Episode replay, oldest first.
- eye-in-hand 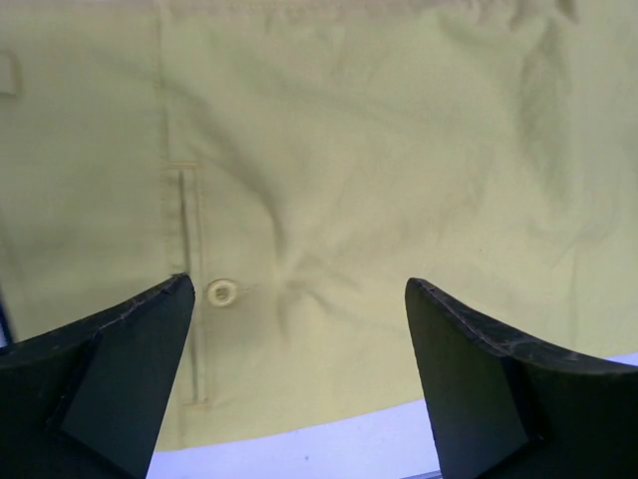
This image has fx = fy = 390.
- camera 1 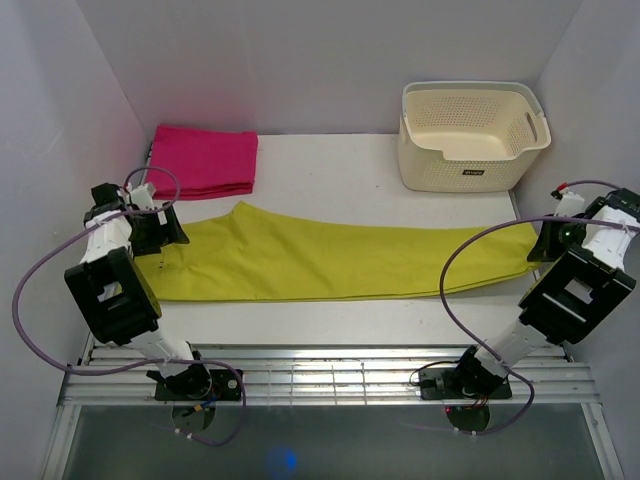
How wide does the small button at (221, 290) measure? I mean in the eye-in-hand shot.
0.016 m
